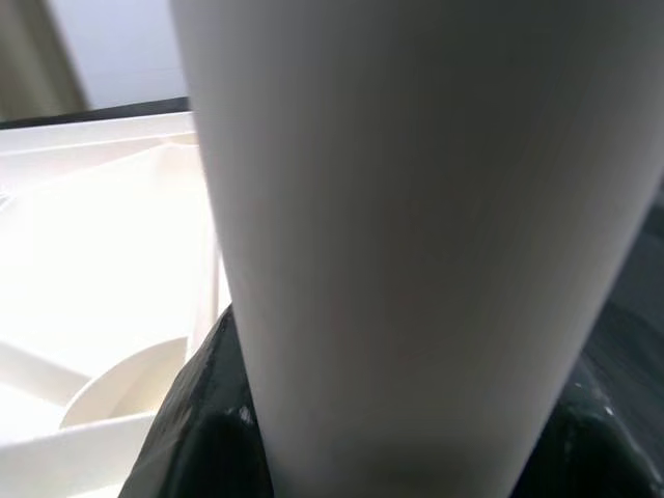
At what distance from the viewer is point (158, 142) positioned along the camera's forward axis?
0.258 metres

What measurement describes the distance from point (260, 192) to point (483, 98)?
0.026m

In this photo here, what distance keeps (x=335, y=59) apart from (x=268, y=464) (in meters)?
0.057

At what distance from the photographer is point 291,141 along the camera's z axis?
1.77 inches

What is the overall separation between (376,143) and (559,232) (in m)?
0.024

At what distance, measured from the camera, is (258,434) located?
0.061 metres

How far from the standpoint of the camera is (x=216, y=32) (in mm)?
44

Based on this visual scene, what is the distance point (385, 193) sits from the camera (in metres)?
0.044

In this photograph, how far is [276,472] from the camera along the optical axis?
6.4cm

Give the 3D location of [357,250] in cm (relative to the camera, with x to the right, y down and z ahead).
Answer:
(0.3, 0.1, 4.8)

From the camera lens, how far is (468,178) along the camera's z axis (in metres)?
0.042

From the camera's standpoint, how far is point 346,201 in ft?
0.150

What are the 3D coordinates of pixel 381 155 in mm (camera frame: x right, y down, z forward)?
(5, -9, 42)

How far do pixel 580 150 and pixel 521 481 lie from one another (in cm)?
5.0

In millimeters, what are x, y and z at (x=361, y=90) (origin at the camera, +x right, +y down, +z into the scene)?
(3, -15, 40)

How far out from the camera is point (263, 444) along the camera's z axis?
0.062 m
